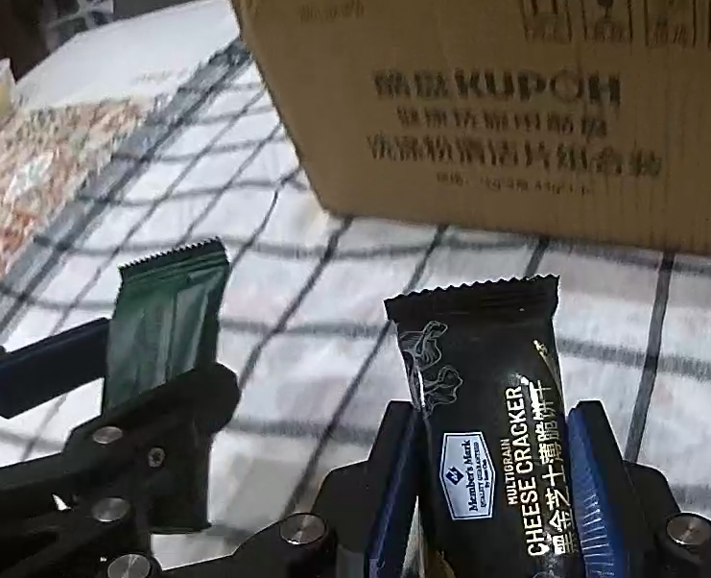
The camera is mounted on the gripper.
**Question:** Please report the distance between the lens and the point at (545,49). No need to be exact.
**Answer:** Close to 186 mm.

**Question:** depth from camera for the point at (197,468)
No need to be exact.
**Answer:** I'd say 151 mm.

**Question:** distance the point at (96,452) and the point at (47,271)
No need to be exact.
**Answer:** Around 365 mm.

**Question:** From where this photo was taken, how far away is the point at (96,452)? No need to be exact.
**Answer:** 116 mm, roughly.

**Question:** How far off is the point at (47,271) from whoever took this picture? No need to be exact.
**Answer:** Roughly 425 mm from the viewpoint.

